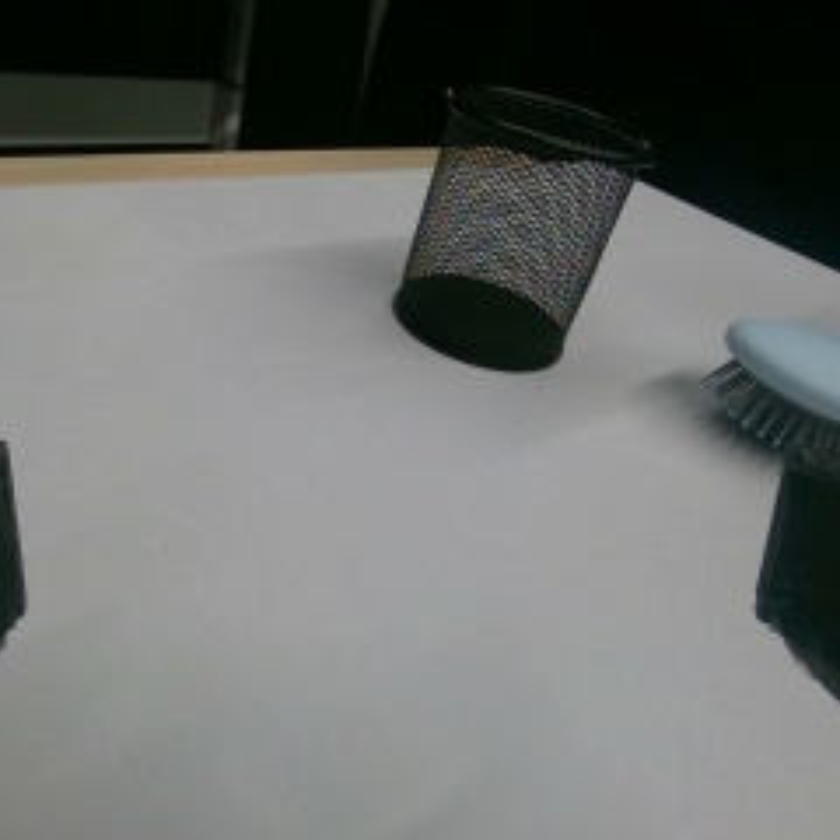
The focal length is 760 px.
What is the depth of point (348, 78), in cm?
200.6
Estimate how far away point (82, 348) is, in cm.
28.2
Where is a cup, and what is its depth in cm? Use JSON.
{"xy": [540, 162], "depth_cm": 28.3}
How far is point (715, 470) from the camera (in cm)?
30.8
